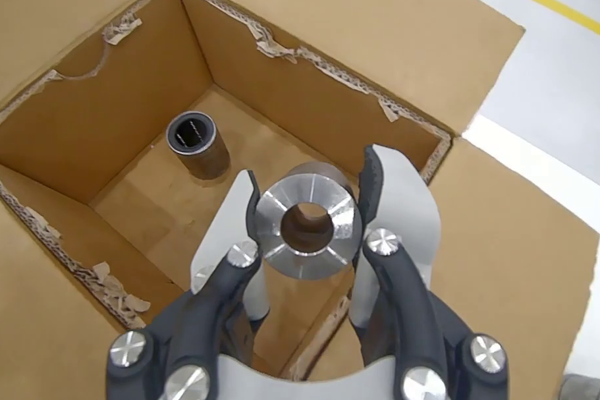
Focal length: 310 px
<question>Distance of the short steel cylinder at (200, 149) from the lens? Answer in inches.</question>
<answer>Approx. 12.3 inches</answer>
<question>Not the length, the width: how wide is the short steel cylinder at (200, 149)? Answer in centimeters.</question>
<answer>Approx. 4.7 centimeters</answer>
